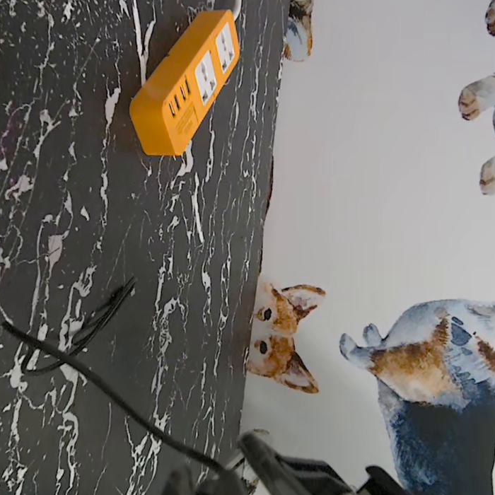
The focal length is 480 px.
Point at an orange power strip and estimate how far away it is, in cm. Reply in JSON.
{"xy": [175, 100], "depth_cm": 37.8}
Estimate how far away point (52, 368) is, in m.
0.32
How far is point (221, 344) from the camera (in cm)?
59.6
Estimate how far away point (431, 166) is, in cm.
66.3
